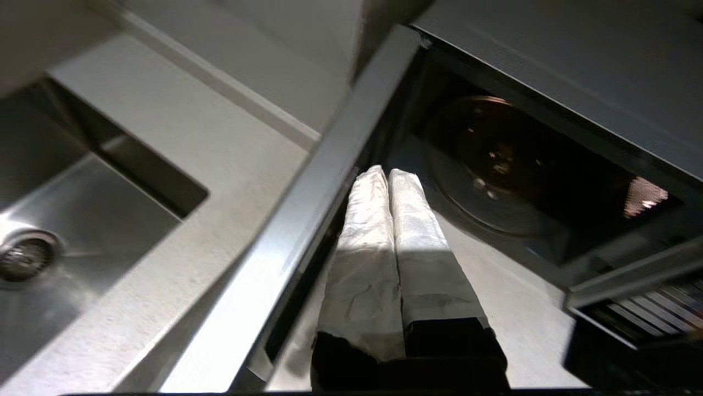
Q: What's the z-distance of the turntable at pixel (494,164) from the camera in inches? Digits only.
A: 22.8
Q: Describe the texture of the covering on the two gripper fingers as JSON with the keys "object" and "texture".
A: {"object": "gripper fingers", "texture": "wrinkled"}
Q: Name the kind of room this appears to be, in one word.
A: Kitchen
Q: Distance of the spot at (498,179) from the lens in inches? Digits only.
A: 22.4
Q: Is the spot at (116,126) farther from the camera than the spot at (567,273)?
A: Yes.
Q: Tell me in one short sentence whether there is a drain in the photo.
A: Yes, there is a round drain at the left.
